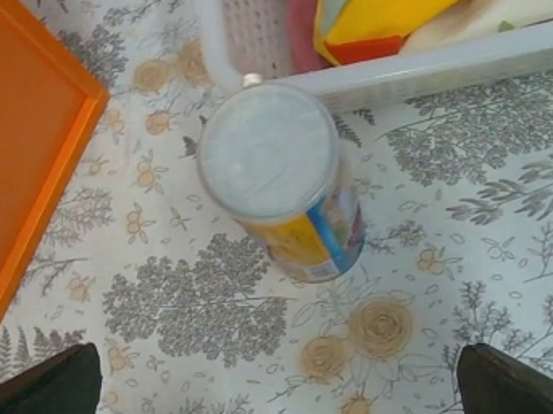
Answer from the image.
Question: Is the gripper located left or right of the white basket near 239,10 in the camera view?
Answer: right

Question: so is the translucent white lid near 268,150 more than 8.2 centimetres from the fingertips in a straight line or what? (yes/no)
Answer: yes

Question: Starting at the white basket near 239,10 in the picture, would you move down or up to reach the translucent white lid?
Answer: down

